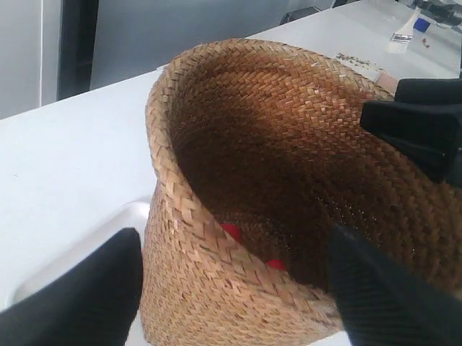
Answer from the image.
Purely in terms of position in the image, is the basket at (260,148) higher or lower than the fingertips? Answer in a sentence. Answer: The basket at (260,148) is higher in the image.
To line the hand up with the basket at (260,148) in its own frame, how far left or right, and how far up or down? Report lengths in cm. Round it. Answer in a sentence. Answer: To line the gripper up with the basket at (260,148) in its own frame, it should move 3 cm right and 6 cm down.
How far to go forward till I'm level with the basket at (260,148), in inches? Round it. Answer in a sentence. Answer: Along the gripper's pointing direction, the basket at (260,148) lies ahead of the fingertips by 11 in.
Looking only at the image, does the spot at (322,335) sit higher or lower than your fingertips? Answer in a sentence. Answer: The spot at (322,335) is lower in the image.
